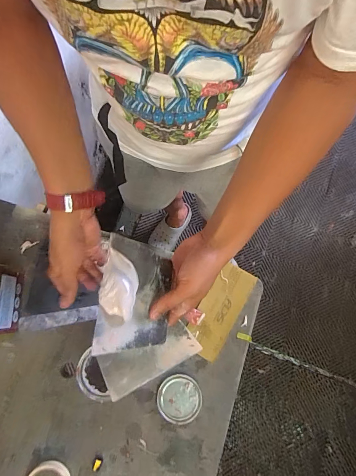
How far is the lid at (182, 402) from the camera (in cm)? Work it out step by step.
Edges: (179, 373), (179, 425)
Real size ≈ 11.7 cm
Size in the image = 425 − 373 = 52 px
Focal length ≈ 290 px
Depth = focal length × real size / size in the image = 290 × 11.7 / 52 = 65.2 cm
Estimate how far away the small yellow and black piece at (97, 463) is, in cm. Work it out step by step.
Edges: (99, 456), (95, 472)
Real size ≈ 3.6 cm
Size in the image = √((99 − 95)² + (472 − 456)²) = 16 px
Depth = focal length × real size / size in the image = 290 × 3.6 / 16 = 65.2 cm
